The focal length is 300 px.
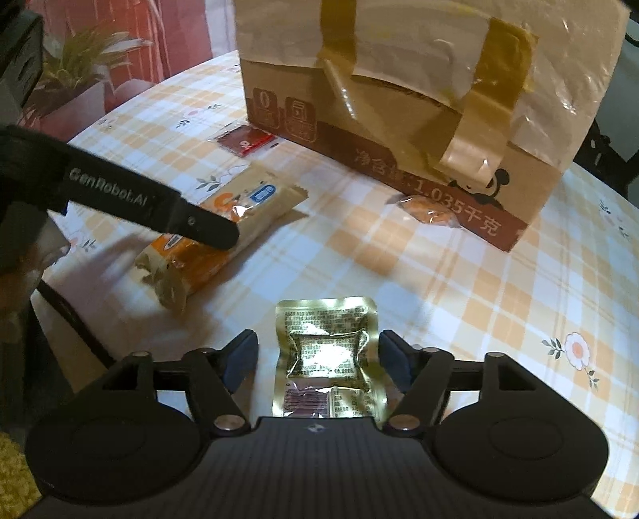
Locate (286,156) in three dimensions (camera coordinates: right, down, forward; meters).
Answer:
(-0.029, -0.101, 0.264)

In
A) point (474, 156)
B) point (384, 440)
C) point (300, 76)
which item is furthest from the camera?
point (300, 76)

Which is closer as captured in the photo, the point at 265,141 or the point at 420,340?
the point at 420,340

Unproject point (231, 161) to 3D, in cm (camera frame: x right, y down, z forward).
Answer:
(-8.1, -9.7, 26.2)

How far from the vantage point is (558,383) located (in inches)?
5.46

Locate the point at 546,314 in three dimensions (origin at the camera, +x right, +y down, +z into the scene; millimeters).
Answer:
(167, 37, 168)

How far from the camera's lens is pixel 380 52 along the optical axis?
0.499 feet

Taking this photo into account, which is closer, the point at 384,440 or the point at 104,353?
the point at 384,440

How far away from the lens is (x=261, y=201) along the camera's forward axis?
191 mm

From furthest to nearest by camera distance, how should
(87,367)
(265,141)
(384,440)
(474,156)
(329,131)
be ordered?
(265,141)
(329,131)
(87,367)
(474,156)
(384,440)

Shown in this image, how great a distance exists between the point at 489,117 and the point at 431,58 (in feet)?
0.166

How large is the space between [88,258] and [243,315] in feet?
0.514

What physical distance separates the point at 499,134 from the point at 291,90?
0.175 metres

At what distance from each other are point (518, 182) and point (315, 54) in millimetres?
169

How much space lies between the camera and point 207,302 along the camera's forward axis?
18.1cm

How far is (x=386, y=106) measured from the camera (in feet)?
0.597

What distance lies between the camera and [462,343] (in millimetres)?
162

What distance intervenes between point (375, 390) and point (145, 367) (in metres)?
0.099

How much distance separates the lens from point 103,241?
21.0 centimetres

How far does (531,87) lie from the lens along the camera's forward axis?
108mm

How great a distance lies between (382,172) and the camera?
230 mm

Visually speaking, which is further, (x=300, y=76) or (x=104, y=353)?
(x=300, y=76)

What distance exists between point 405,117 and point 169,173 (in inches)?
8.60
